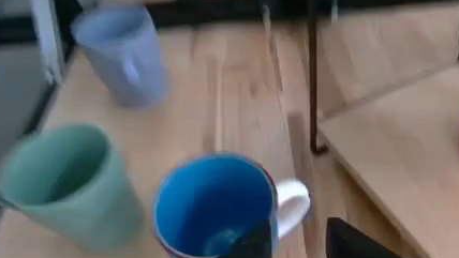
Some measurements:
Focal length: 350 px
Compared with the blue mug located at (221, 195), which side edge of the frame is the white handle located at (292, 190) closer to, left or right?
a) left b) right
-> b
When the wrist drifts right in the image from above the blue mug, is it going toward or away from the white handle?
a) away from b) toward
-> b
